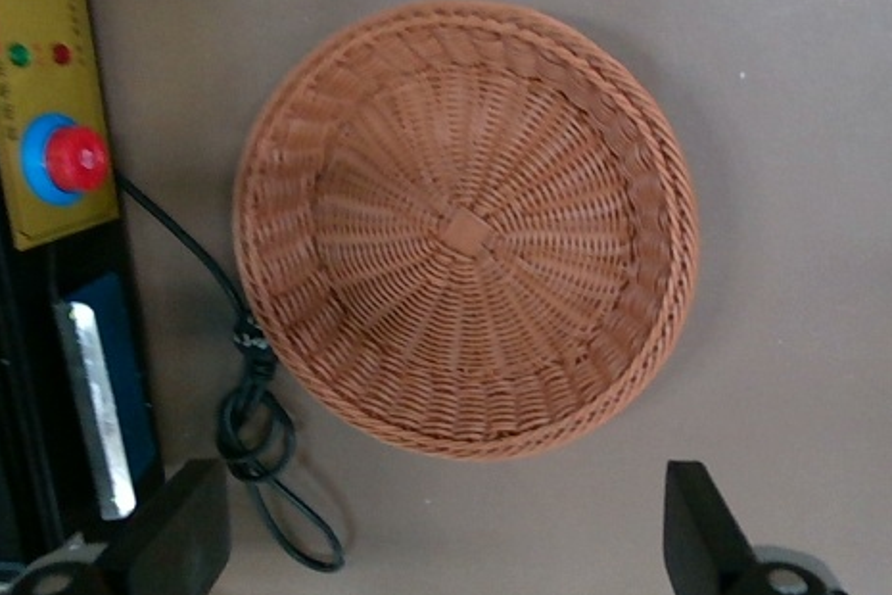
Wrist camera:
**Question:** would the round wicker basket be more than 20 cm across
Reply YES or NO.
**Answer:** YES

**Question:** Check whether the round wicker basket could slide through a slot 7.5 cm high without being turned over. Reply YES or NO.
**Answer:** YES

